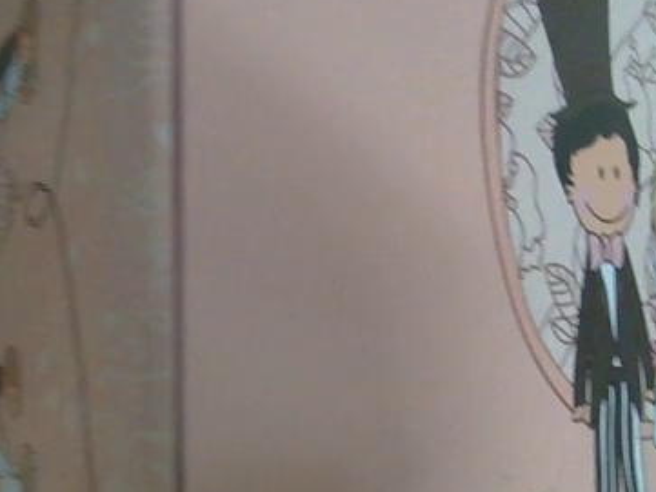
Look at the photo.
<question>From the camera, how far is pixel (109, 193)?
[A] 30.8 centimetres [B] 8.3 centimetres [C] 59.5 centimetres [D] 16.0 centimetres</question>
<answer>[B]</answer>
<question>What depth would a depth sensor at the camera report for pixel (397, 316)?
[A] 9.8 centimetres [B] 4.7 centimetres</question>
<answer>[A]</answer>
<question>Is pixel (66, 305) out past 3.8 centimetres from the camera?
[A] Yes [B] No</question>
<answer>[A]</answer>
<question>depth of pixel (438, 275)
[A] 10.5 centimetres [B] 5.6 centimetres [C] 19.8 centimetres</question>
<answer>[A]</answer>
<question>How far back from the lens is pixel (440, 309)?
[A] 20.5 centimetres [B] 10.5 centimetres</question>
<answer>[B]</answer>
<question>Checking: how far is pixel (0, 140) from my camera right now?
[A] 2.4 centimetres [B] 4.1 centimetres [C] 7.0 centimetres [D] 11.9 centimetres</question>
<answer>[D]</answer>
